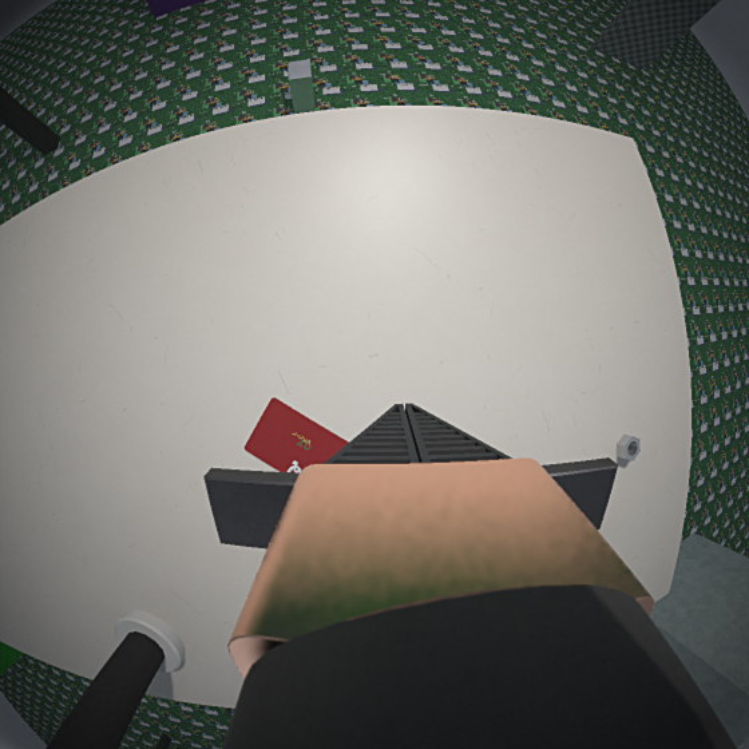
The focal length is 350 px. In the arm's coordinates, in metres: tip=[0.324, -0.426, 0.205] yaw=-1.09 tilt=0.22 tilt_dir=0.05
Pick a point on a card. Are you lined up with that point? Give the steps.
Card: pixel (290, 439)
Going straight down, the gripper lands at: (375, 397)
Offset right in the picture ≈ -0.072 m
Offset up in the picture ≈ -0.035 m
Picture right, in the arm's axes = (cos(yaw), sin(yaw)) = (cos(-1.09), sin(-1.09)) = (0.462, -0.887)
Picture up, in the arm's axes = (-sin(yaw), cos(yaw)) = (0.887, 0.462)
Move = offset right × picture right + offset up × picture up = -0.072 × (0.462, -0.887) + (-0.035) × (0.887, 0.462) = (-0.064, 0.048) m
New position = tip + move = (0.324, -0.426) + (-0.064, 0.048) = (0.260, -0.378) m
Length of the move = √((-0.064)² + 0.048²) = 0.080 m
Lined up (within 0.02 m)? 0.080 ≥ 0.02, so no
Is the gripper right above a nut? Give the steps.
Nut: pixel (631, 448)
Going straight down, the gripper lands at: (375, 397)
Offset right in the picture ≈ 0.284 m
Offset up in the picture ≈ -0.067 m
Picture right, in the arm's axes = (cos(yaw), sin(yaw)) = (cos(-1.09), sin(-1.09)) = (0.462, -0.887)
Picture up, in the arm's axes = (-sin(yaw), cos(yaw)) = (0.887, 0.462)
Move = offset right × picture right + offset up × picture up = 0.284 × (0.462, -0.887) + (-0.067) × (0.887, 0.462) = (0.072, -0.283) m
New position = tip + move = (0.324, -0.426) + (0.072, -0.283) = (0.396, -0.709) m
Length of the move = √(0.072² + (-0.283)²) = 0.292 m
Lined up (within 0.02 m)? 0.292 ≥ 0.02, so no
